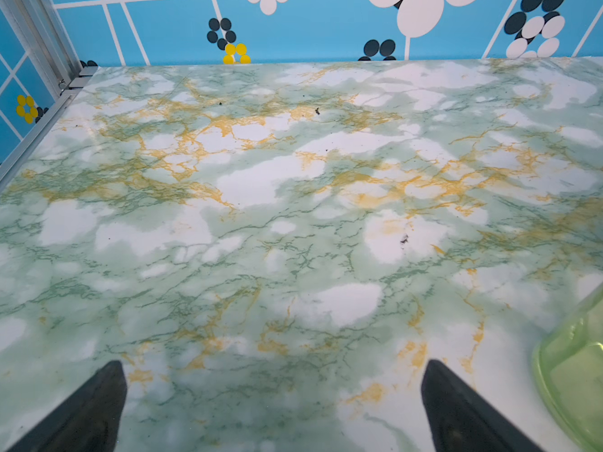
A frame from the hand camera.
distance from camera to point [293, 120]	299 millimetres
greater camera distance (point [101, 300], point [150, 109])	point [150, 109]
viewer distance to point [531, 298]	207 millimetres
camera range to point [448, 158]	279 millimetres
straight-line distance point [293, 120] to point [101, 300]	220 millimetres
depth of point [171, 266]	198 millimetres
